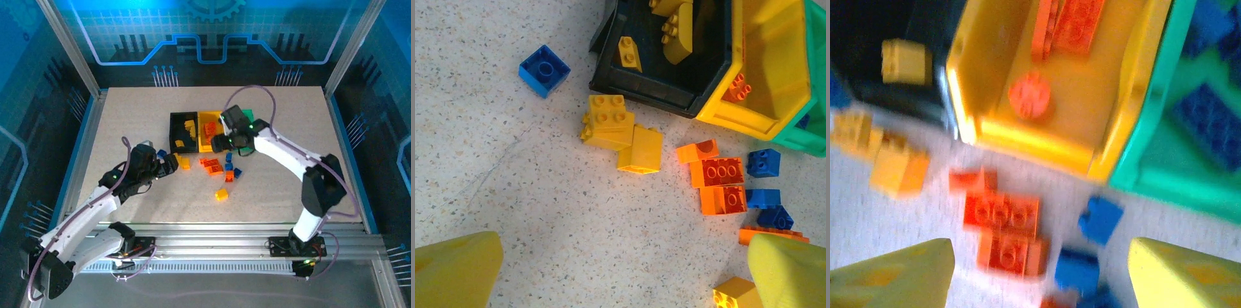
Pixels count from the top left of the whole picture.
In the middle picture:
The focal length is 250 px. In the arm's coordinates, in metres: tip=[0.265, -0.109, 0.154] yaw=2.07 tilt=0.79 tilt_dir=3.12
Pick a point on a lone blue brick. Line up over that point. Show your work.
Lone blue brick: at (543, 70)
Going straight down, the gripper lands at: (551, 220)
Gap right in the image ~ -0.018 m
Gap up in the image ~ 0.132 m
Image right, in the arm's axes = (cos(yaw), sin(yaw)) = (cos(2.07), sin(2.07)) = (-0.479, 0.878)
Image up, in the arm's axes = (-sin(yaw), cos(yaw)) = (-0.878, -0.479)
Move = gap right * image right + gap up * image up = -0.018 * (-0.479, 0.878) + 0.132 * (-0.878, -0.479) = (-0.107, -0.079) m
Goal = tip + move = (0.265, -0.109) + (-0.107, -0.079) = (0.158, -0.188) m
Distance to move = sqrt((-0.107)**2 + (-0.079)**2) = 0.133 m
Lined up to begin with (within 0.02 m)? 0.133 >= 0.02, so no
